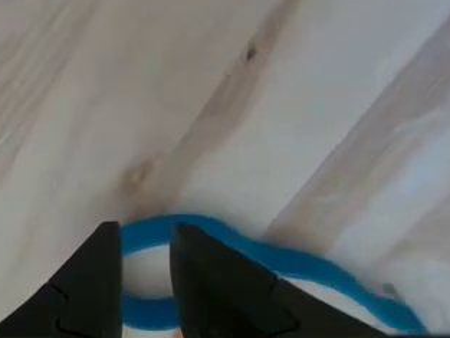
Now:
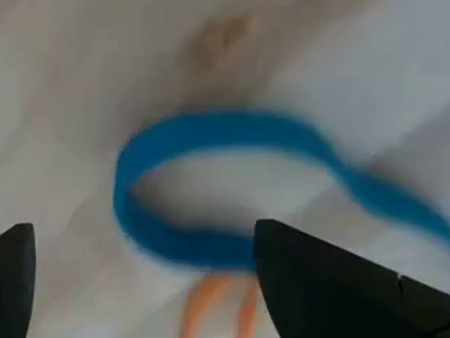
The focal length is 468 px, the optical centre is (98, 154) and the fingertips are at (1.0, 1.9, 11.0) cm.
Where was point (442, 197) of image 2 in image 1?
[329, 248]
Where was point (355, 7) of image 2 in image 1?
[218, 142]
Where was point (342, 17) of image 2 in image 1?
[212, 149]
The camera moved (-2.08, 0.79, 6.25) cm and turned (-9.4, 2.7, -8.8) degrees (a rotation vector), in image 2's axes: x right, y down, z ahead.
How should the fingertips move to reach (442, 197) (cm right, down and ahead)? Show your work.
Same point in image 1: (329, 248)
Lens distortion: small
With the camera's turn undone = (329, 248) rotated by (9.4, -2.7, 8.8) degrees = (287, 200)
Shift in x = 287 - 442 = -155 px
Pixels from centre = 287 - 98 = 189 px
Depth = (focal length * move right - pixels from centre * move ahead) / shift = (468 * (-2.08) - 189 * 6.25) / (-155) = (-973.44 - 1181.25) / (-155) = -2154.69 / (-155) = 13.9 cm
Right of the camera ≈ 10.4 cm
Down from the camera ≈ 1.3 cm
From the fingertips = (right, down, depth) - fingertips = (10.4, 1.3, 13.9) - (1.0, 1.9, 11.0) = (9.4, -0.6, 2.9) cm
Between the fingers? no
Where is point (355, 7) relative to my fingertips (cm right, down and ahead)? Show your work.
Same point in image 1: (218, 142)
Lens distortion: small
With the camera's turn undone = (218, 142) rotated by (9.4, -2.7, 8.8) degrees = (203, 82)
Shift in x = 203 - 355 = -152 px
Pixels from centre = 203 - 98 = 105 px
Depth = (focal length * move right - pixels from centre * move ahead) / shift = (468 * (-2.08) - 105 * 6.25) / (-152) = (-973.44 - 656.25) / (-152) = -1629.69 / (-152) = 10.7 cm
Right of the camera = (x - centre x) * depth / focal length = (355 - 98) * 10.7 / 468 = 5.9 cm
Down from the camera = (y - centre y) * depth / focal length = (7 - 154) * 10.7 / 468 = -3.4 cm
From the fingertips = (right, down, depth) - fingertips = (5.9, -3.4, 10.7) - (1.0, 1.9, 11.0) = (4.9, -5.3, -0.3) cm
Between the fingers? no
